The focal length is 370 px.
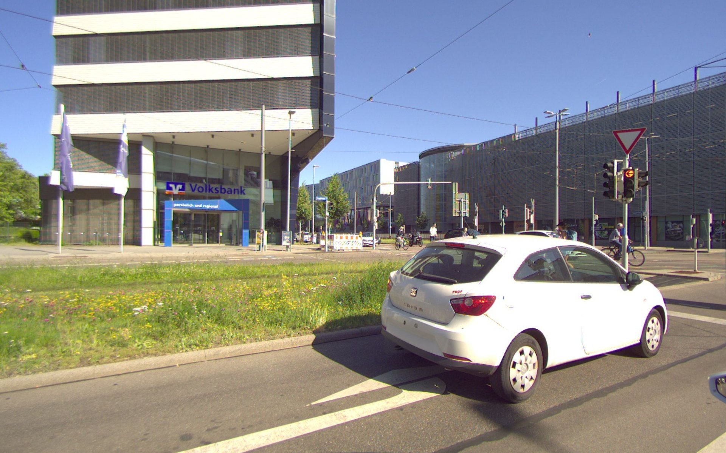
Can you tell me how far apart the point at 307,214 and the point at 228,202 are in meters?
16.4

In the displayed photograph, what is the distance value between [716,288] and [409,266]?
10020mm

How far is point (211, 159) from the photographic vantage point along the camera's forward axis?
33.1m

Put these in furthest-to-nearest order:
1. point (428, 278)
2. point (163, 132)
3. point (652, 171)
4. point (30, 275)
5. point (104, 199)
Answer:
1. point (652, 171)
2. point (104, 199)
3. point (163, 132)
4. point (30, 275)
5. point (428, 278)

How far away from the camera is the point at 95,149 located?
97.0 feet

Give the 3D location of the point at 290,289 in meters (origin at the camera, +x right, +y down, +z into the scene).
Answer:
(-1.50, 1.17, 7.46)

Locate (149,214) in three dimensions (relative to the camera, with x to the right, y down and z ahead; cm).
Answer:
(-1687, -111, 2903)

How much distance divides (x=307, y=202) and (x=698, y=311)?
42800mm

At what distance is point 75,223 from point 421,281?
37.2m

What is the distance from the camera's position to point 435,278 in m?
3.41

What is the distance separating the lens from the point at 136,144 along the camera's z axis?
3041 cm

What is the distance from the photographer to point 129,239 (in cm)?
3090

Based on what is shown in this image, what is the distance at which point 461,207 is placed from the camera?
36931mm

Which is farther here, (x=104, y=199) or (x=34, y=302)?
(x=104, y=199)

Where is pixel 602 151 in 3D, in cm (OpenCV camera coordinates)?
(4174, -1311, 6573)

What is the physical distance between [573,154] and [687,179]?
18.4 metres

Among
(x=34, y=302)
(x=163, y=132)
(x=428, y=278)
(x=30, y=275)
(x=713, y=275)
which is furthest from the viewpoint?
(x=163, y=132)

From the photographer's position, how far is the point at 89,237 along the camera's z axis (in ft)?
98.0

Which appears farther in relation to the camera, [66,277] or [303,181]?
[303,181]

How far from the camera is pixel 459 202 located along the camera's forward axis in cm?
3642

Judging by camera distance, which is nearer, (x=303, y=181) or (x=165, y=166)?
(x=165, y=166)

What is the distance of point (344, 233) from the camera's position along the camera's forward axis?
84.2 feet

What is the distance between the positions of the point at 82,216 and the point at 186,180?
8.94 m
